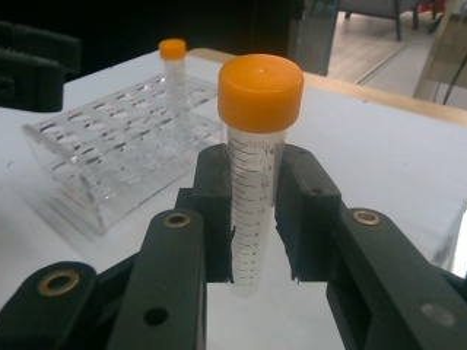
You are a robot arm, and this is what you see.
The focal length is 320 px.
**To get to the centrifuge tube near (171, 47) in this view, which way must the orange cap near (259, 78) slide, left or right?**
left

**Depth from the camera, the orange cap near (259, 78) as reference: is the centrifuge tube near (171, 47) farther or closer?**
farther

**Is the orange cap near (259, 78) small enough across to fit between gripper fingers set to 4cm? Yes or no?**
yes

